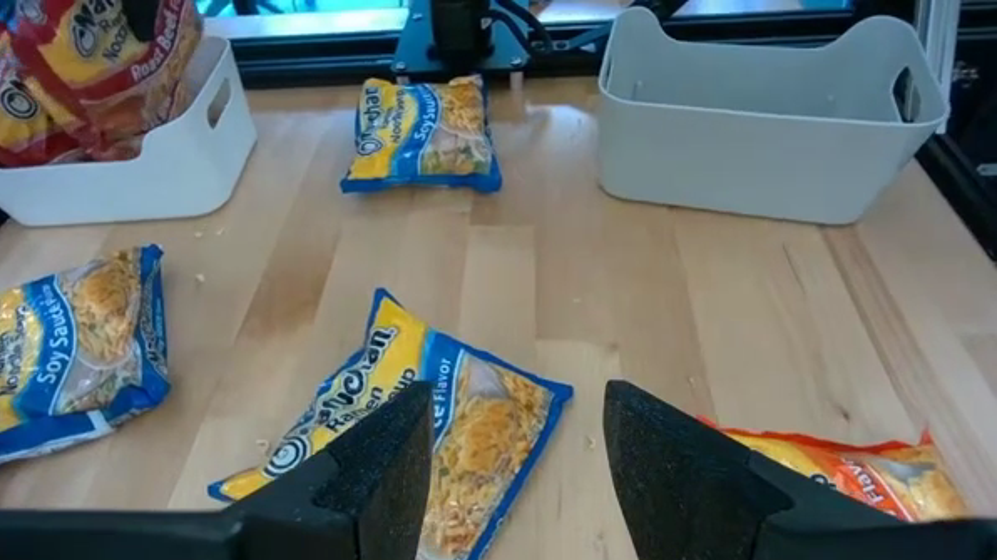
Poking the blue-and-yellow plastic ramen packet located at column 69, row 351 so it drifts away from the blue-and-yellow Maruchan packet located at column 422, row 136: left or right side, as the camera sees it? right
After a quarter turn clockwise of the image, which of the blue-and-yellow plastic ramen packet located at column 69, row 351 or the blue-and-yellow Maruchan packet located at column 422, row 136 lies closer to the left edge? the blue-and-yellow plastic ramen packet
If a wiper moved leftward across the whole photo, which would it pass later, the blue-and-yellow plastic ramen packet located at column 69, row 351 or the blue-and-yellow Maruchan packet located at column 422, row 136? the blue-and-yellow plastic ramen packet
